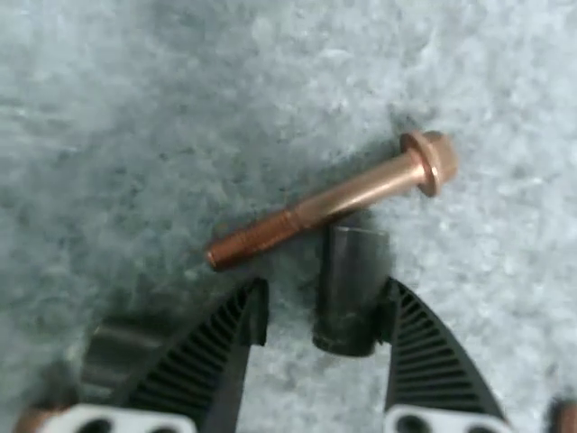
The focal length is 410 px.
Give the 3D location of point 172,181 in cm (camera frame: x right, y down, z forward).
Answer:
(-3.6, -1.0, 11.5)

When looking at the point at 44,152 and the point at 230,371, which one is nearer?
the point at 230,371

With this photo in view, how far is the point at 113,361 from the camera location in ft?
0.325

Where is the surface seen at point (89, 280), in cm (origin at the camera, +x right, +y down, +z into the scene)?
(-5.8, 1.8, 11.2)

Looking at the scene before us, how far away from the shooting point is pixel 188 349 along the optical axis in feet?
0.301

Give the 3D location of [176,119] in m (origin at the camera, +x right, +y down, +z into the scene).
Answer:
(-0.035, -0.028, 0.116)

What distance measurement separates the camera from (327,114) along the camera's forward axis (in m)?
0.119

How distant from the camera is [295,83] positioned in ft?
0.392

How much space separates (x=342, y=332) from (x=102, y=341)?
0.060 m

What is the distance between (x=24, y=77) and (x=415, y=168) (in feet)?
0.366

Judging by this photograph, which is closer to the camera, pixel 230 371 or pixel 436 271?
pixel 230 371

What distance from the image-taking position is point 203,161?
4.57 inches

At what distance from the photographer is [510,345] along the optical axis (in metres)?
0.119

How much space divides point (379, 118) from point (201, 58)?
5.5cm

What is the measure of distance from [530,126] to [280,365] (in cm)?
10.2

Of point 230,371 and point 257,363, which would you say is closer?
point 230,371

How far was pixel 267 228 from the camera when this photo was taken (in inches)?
4.32

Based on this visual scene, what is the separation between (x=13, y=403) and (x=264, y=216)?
0.084m

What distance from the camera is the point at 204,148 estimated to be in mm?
116

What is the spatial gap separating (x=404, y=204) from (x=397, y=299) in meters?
0.030

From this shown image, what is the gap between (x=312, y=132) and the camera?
119 millimetres
